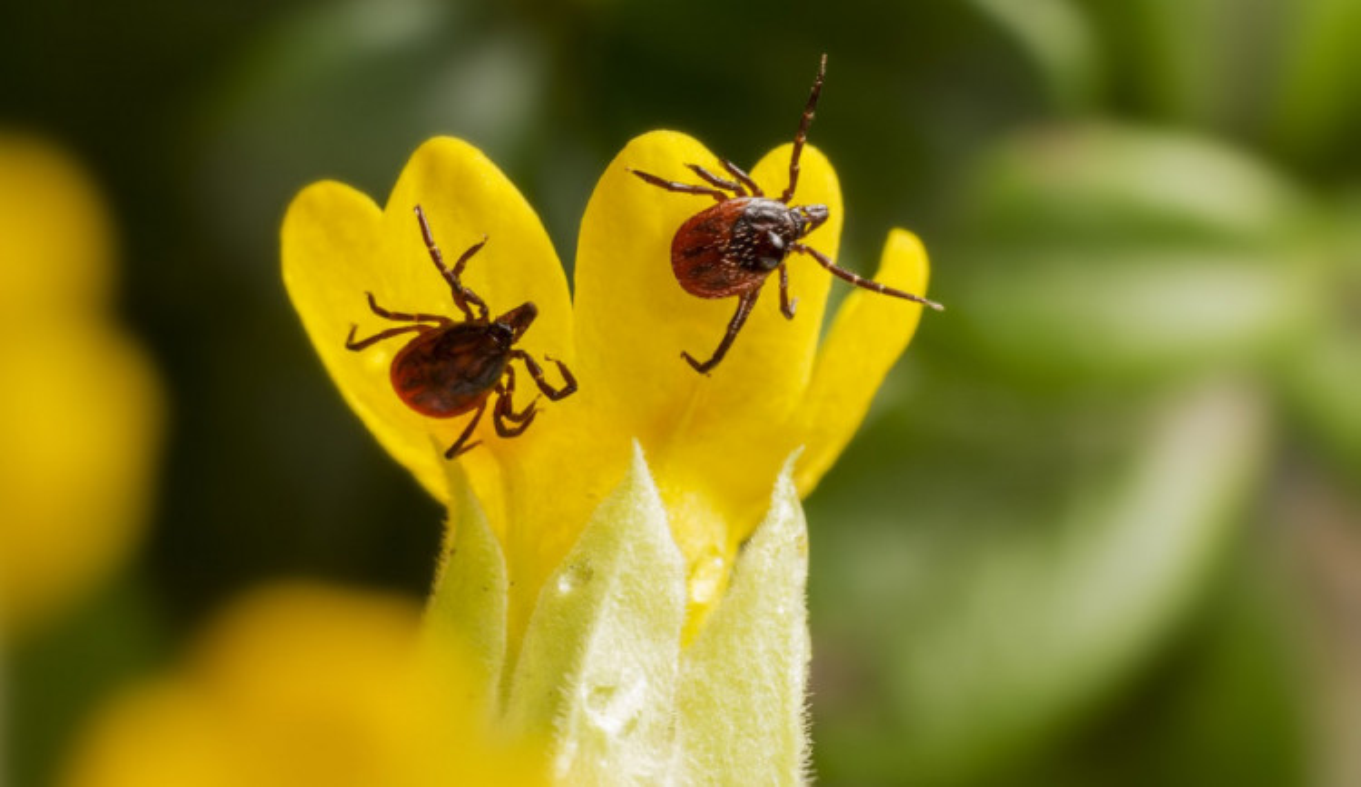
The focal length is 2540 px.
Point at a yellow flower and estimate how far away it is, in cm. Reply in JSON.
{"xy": [605, 350], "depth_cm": 5.1}
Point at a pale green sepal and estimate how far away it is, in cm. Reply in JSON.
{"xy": [607, 644], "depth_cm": 4.9}
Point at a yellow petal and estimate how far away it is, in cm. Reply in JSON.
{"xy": [666, 320], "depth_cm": 5.1}
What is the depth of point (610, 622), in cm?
4.8
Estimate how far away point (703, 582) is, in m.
0.051
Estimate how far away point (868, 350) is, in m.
0.050
